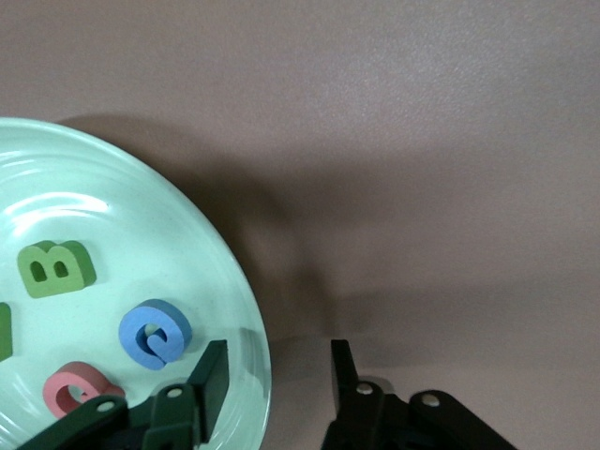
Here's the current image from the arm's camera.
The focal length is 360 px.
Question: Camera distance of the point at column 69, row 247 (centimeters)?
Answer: About 16.0 centimeters

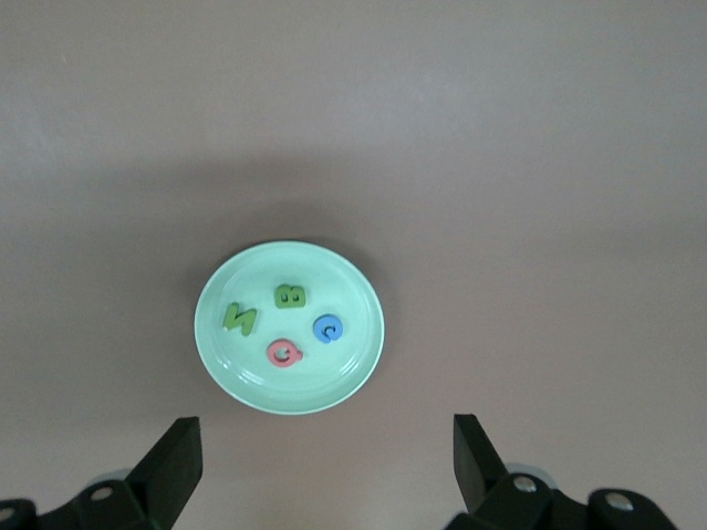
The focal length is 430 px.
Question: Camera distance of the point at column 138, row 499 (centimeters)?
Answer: About 11.0 centimeters

